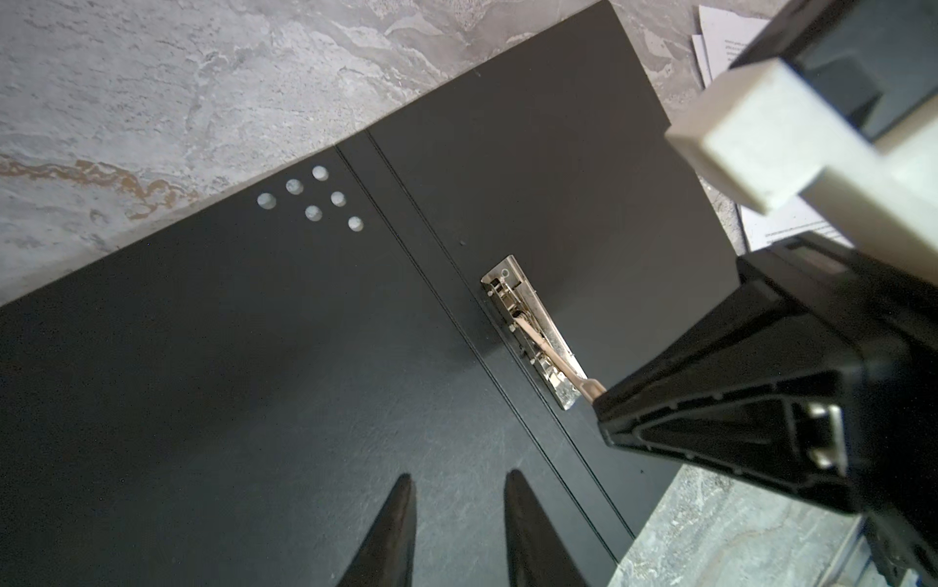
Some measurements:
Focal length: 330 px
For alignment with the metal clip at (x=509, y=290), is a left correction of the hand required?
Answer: nope
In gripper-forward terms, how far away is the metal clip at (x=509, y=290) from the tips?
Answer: 125 mm
